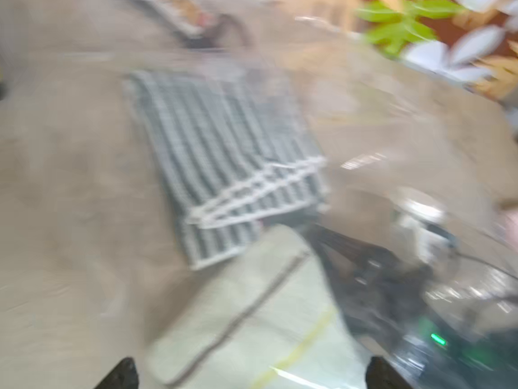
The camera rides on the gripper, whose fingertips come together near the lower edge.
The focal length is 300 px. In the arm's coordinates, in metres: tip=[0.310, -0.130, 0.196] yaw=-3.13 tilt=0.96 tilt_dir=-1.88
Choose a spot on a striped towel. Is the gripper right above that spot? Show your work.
Striped towel: pixel (237, 152)
Where the gripper would land: (169, 360)
Error right in the picture ≈ 0.056 m
Error up in the picture ≈ 0.200 m
Picture right, in the arm's axes = (cos(yaw), sin(yaw)) = (cos(-3.13), sin(-3.13)) = (-1.000, -0.012)
Picture up, in the arm's axes = (-sin(yaw), cos(yaw)) = (0.012, -1.000)
Move = error right × picture right + error up × picture up = 0.056 × (-1.000, -0.012) + 0.200 × (0.012, -1.000) = (-0.054, -0.201) m
Target = tip + move = (0.310, -0.130) + (-0.054, -0.201) = (0.256, -0.331) m
Distance to move = √((-0.054)² + (-0.201)²) = 0.208 m
Lined up (within 0.02 m)? 0.208 ≥ 0.02, so no
